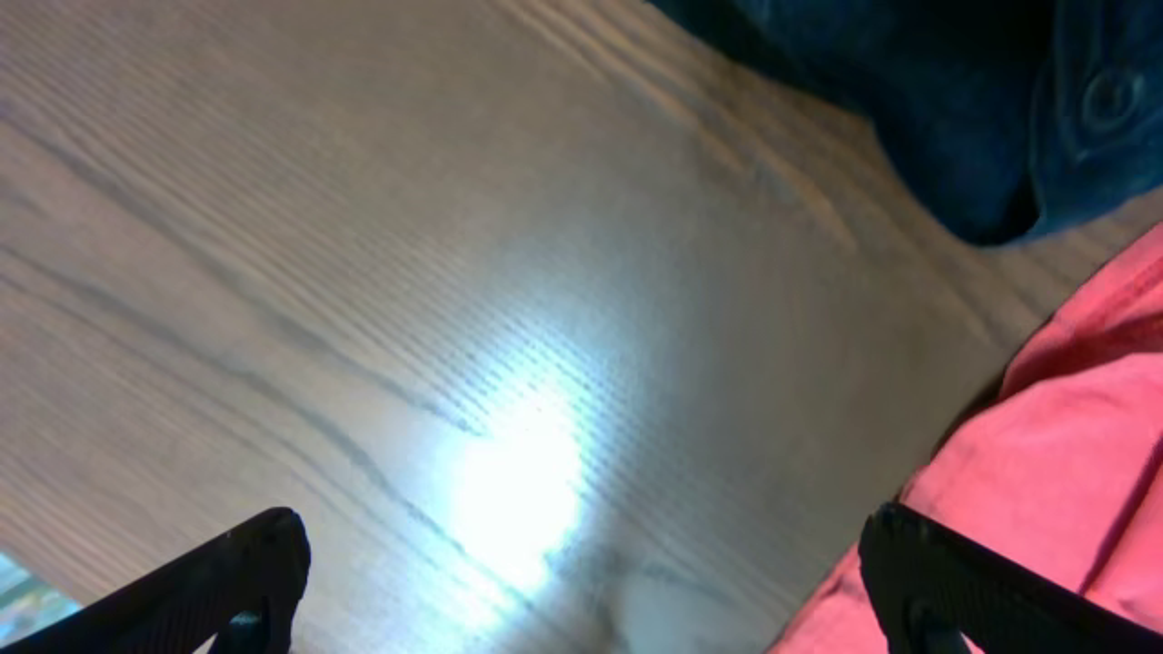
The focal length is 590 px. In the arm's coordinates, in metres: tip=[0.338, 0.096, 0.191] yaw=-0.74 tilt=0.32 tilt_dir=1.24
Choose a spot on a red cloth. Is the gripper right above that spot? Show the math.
Red cloth: at (1040, 482)
Where the gripper would land: (636, 329)
Gap right in the picture ~ 0.194 m
Gap up in the picture ~ -0.067 m
Picture right, in the arm's axes = (cos(yaw), sin(yaw)) = (cos(-0.74), sin(-0.74)) = (0.738, -0.674)
Picture up, in the arm's axes = (-sin(yaw), cos(yaw)) = (0.674, 0.738)
Move = gap right * picture right + gap up * picture up = 0.194 * (0.738, -0.674) + (-0.067) * (0.674, 0.738) = (0.098, -0.180) m
Target = tip + move = (0.338, 0.096) + (0.098, -0.180) = (0.436, -0.084) m
Distance to move = sqrt(0.098**2 + (-0.180)**2) = 0.205 m
Lined up (within 0.02 m)? 0.205 >= 0.02, so no
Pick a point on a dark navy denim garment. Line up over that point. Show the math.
Dark navy denim garment: at (1003, 88)
Where the gripper would land: (636, 329)
Gap right in the picture ~ 0.108 m
Gap up in the picture ~ 0.091 m
Picture right, in the arm's axes = (cos(yaw), sin(yaw)) = (cos(-0.74), sin(-0.74)) = (0.738, -0.674)
Picture up, in the arm's axes = (-sin(yaw), cos(yaw)) = (0.674, 0.738)
Move = gap right * picture right + gap up * picture up = 0.108 * (0.738, -0.674) + 0.091 * (0.674, 0.738) = (0.141, -0.006) m
Target = tip + move = (0.338, 0.096) + (0.141, -0.006) = (0.479, 0.090) m
Distance to move = sqrt(0.141**2 + (-0.006)**2) = 0.141 m
Lined up already (within 0.02 m)? 0.141 >= 0.02, so no
